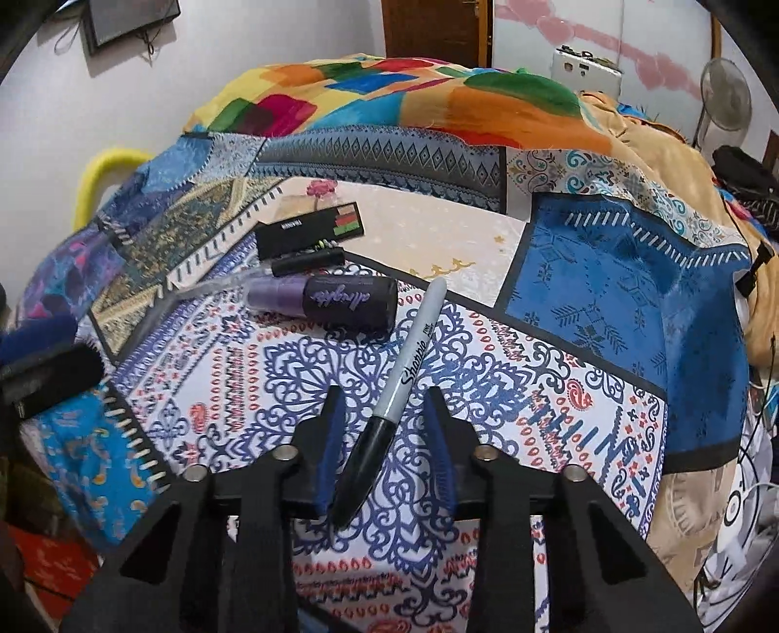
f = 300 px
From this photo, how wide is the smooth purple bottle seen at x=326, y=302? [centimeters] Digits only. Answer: 2.3
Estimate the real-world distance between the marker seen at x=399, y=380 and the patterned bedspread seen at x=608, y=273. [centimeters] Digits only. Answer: 16.6
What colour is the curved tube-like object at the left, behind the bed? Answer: It is yellow.
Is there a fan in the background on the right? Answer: Yes, there is a fan in the background on the right.
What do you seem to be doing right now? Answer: I seem to be lining up my gripper to pick up the Sharpie from the bed.
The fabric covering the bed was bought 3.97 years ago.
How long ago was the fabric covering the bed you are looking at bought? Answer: 3.97 years ago
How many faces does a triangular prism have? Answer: A triangular prism has five faces.
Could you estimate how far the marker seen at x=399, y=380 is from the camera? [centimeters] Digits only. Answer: 12.8
